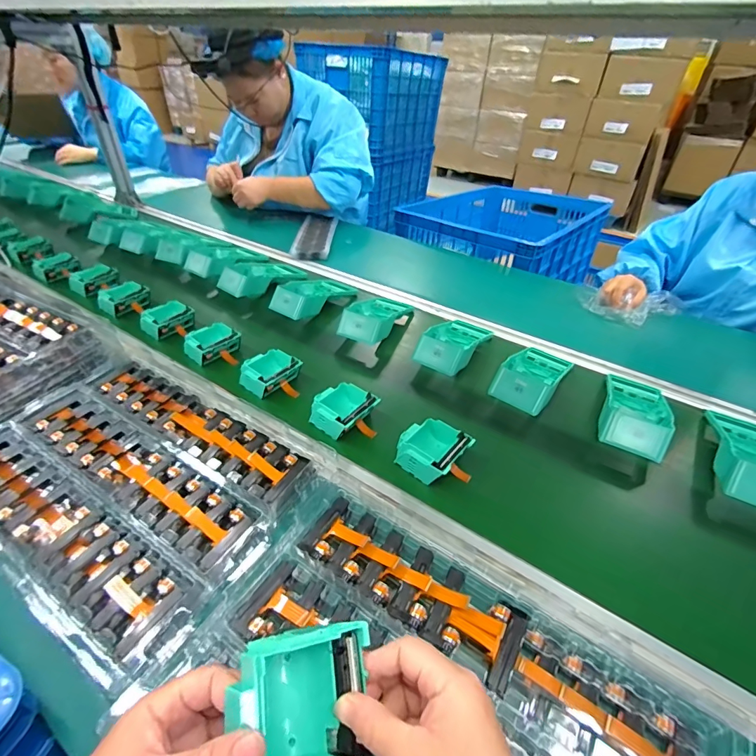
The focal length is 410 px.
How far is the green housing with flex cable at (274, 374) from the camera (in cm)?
62.4
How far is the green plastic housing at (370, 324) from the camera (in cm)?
77.2
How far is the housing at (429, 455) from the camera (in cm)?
51.2
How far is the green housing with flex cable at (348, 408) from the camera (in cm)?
56.8
